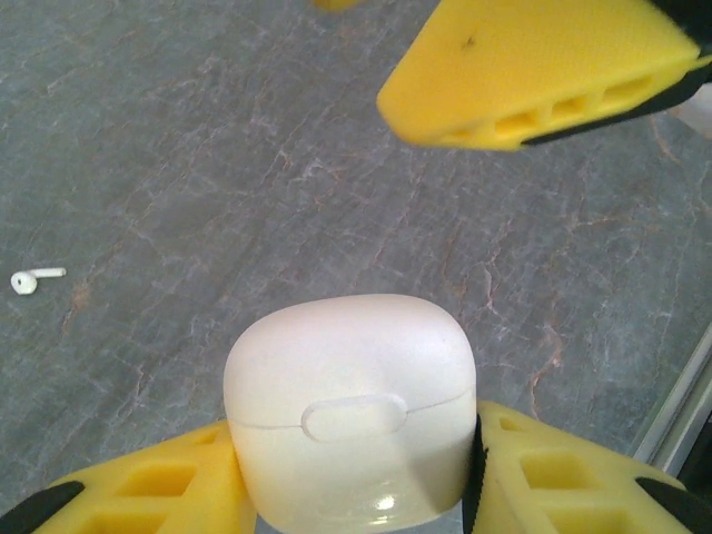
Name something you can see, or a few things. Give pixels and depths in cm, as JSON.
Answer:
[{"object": "bench", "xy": [223, 144], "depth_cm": 38.5}, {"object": "shut white case", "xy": [350, 389], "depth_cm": 6.8}]

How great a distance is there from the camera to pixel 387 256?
0.358 m

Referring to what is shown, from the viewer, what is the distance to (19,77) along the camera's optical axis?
0.389m

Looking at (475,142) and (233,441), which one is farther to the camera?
(475,142)

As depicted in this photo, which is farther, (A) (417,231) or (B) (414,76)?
(A) (417,231)

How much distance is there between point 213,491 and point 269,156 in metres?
0.353

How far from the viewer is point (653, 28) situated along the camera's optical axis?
0.087m

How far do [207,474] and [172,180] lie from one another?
340 millimetres

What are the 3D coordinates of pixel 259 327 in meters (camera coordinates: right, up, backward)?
(-0.015, -0.010, -0.074)

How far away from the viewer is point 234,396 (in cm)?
7.1

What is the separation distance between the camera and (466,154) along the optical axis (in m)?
0.415

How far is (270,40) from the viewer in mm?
446

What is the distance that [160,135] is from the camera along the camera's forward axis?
381 millimetres

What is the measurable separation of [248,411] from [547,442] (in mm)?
48

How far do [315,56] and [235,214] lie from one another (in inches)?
7.94

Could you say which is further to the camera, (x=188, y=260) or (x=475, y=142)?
(x=188, y=260)

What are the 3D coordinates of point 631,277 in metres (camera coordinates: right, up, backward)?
(0.246, -0.008, -0.380)

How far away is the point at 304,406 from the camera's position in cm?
6.8
